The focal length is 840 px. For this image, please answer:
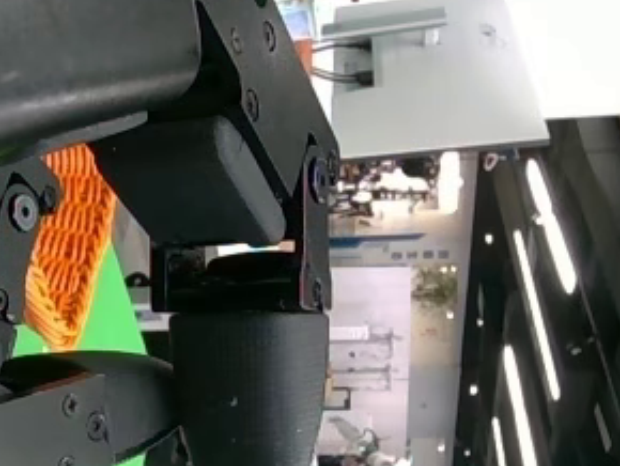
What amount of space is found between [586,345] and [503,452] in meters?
1.11

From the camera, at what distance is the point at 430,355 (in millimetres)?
6539

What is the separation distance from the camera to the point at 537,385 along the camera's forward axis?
6592 millimetres

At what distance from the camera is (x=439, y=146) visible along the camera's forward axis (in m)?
1.40

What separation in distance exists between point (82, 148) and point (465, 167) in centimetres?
564.7

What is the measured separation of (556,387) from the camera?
21.427ft

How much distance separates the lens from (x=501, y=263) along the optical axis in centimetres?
634.6

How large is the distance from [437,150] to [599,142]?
5.03 meters

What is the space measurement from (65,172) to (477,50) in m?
1.15

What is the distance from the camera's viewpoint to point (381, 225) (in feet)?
20.05

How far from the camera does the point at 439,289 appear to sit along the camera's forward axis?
20.741 feet

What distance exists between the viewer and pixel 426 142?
55.55 inches

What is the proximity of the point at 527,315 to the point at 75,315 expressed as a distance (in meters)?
6.23

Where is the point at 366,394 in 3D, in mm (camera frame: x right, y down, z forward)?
(438, 1274, 6578)

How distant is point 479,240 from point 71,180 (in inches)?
235.68

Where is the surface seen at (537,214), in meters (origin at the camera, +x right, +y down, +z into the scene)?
(1.626, -0.118, 6.264)

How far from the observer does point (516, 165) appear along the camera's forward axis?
20.446 ft

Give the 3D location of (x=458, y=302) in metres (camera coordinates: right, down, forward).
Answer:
(1.094, 0.528, 6.362)
